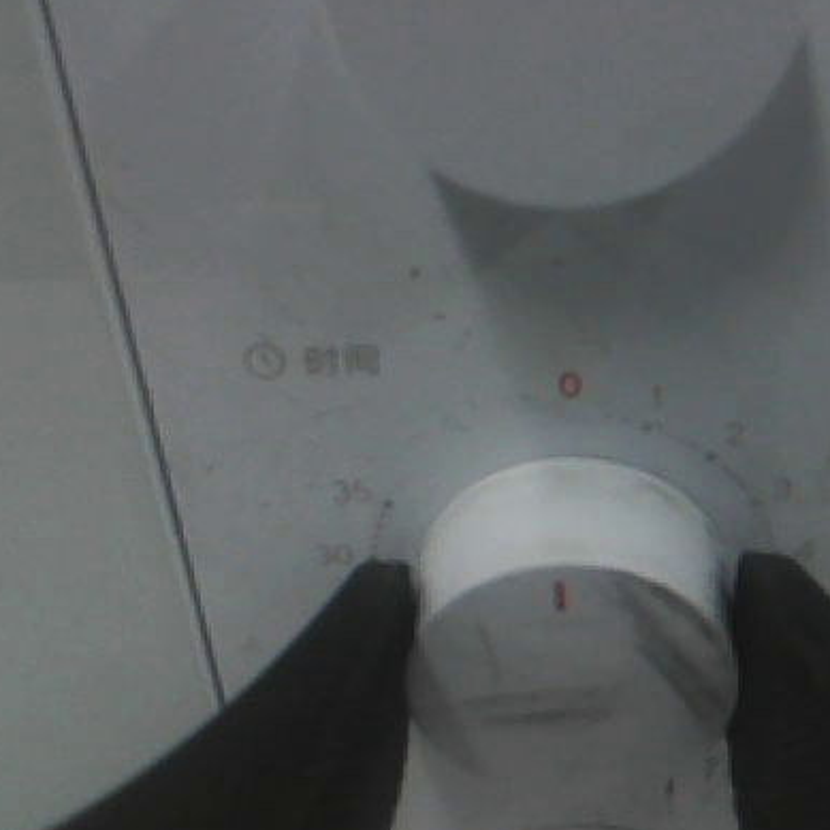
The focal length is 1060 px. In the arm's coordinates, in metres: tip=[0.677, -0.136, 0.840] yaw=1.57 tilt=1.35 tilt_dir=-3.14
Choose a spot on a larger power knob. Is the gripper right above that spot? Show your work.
Larger power knob: at (566, 18)
Where the gripper would land: (567, 636)
Offset right in the picture: about -0.002 m
Offset up in the picture: about -0.004 m
Picture right, in the arm's axes = (cos(yaw), sin(yaw)) = (cos(1.57), sin(1.57)) = (0.001, 1.000)
Picture up, in the arm's axes = (-sin(yaw), cos(yaw)) = (-1.000, 0.001)
Move = offset right * picture right + offset up * picture up = -0.002 * (0.001, 1.000) + (-0.004) * (-1.000, 0.001) = (0.004, -0.002) m
Target = tip + move = (0.677, -0.136) + (0.004, -0.002) = (0.681, -0.138) m
Distance to move = sqrt(0.004^2 + (-0.002)^2) = 0.004 m
Lined up (within 0.02 m)? 0.004 < 0.02, so yes
